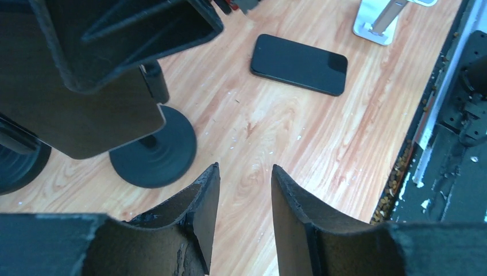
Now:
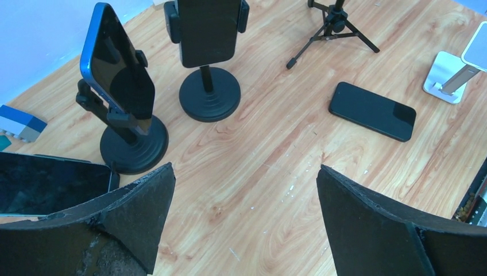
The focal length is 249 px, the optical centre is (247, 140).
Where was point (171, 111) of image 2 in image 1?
hidden
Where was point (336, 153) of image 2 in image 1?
[263, 121]
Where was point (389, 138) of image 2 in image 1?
[321, 95]
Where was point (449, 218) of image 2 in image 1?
[388, 173]
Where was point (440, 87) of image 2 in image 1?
[369, 27]
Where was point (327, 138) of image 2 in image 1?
[252, 105]
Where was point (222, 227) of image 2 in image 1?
hidden
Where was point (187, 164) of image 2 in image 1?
[81, 166]
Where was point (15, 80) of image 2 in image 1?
out of view
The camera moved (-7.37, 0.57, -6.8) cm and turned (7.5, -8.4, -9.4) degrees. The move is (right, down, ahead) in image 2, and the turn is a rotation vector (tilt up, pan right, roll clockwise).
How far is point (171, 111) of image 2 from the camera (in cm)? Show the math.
In image 1: hidden, so can't triangulate
Depth by eye ≈ 45.2 cm
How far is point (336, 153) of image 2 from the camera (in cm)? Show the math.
In image 1: (263, 121)
Lens distortion: small
Corrected for the turn = (263, 121) rotated by (-7.5, 8.4, 9.4) degrees = (300, 159)
Shift in x = 300 - 336 = -36 px
Pixels from centre = 300 - 247 = 53 px
Depth = (focal length × move right - pixels from centre × move ahead) / shift = (249 × (-7.37) - 53 × (-6.8)) / (-36) = (-1835.13 - (-360.4)) / (-36) = -1474.73 / (-36) = 41.0 cm
